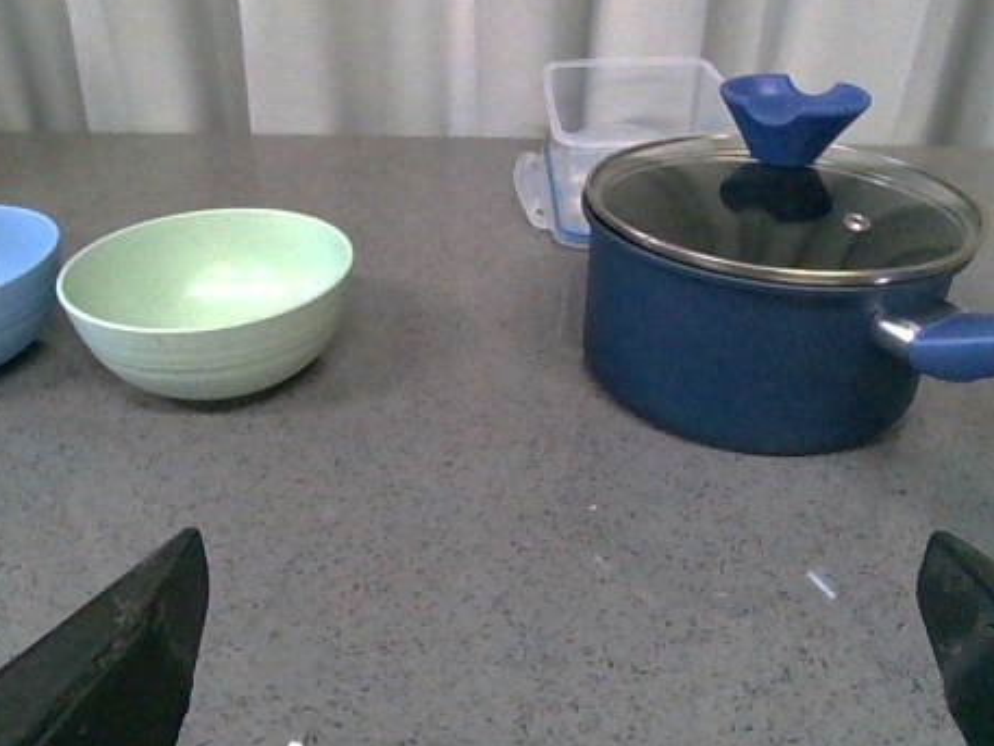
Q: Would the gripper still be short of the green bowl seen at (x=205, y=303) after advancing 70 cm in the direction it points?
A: No.
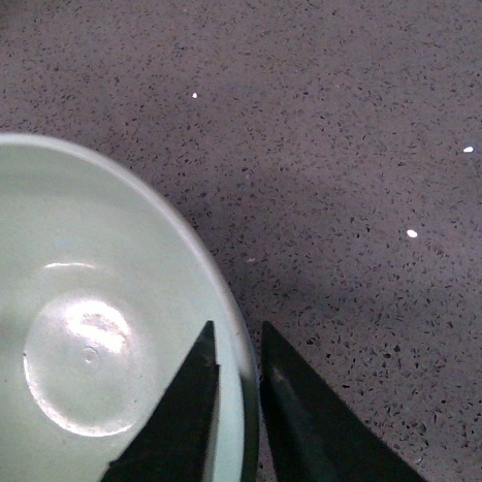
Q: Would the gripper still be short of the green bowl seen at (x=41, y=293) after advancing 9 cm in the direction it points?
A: No.
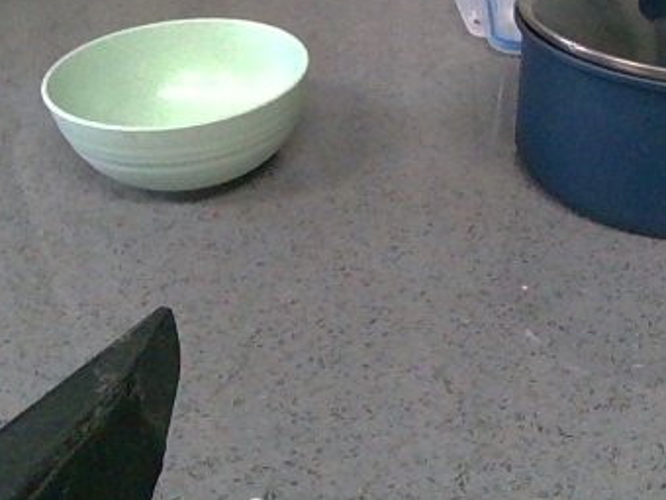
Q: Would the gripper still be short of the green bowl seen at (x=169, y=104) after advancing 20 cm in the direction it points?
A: Yes.
